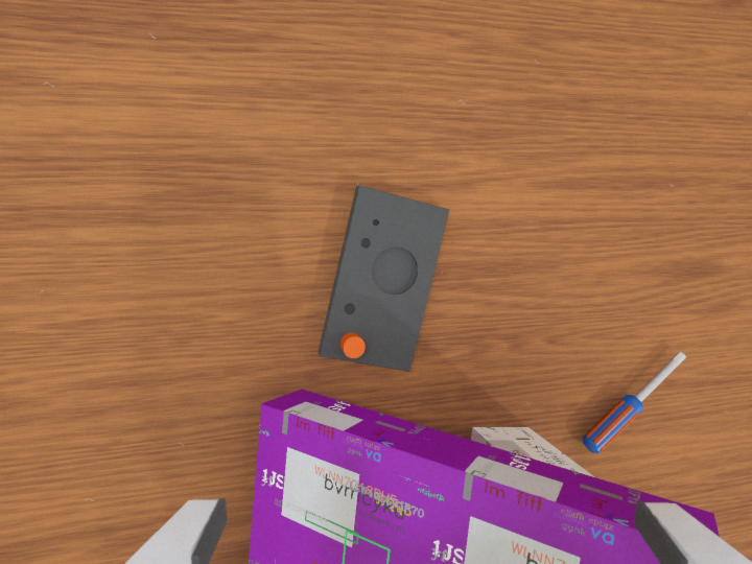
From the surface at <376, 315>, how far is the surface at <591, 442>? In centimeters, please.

Approx. 21.7 cm.

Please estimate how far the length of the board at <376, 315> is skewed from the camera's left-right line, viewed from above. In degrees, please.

Approx. 76 degrees.

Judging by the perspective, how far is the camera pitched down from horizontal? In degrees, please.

Approx. 74 degrees.

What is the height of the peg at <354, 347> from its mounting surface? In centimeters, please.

Approx. 1.2 cm.

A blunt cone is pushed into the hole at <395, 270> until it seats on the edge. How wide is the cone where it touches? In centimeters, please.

Approx. 3.5 cm.

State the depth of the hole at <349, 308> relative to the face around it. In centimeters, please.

Approx. 0.4 cm.

